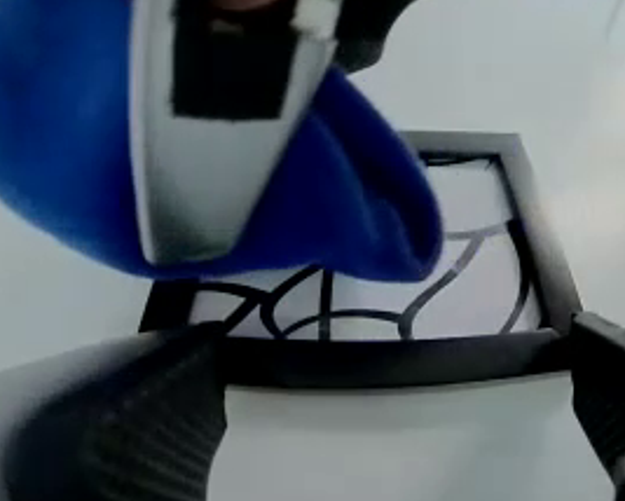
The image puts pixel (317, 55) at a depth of 68 mm.
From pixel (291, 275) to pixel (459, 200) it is 77 mm.
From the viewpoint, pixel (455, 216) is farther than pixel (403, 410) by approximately 28 mm.
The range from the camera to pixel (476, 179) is 146 mm.
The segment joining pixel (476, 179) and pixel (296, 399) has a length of 116 mm.
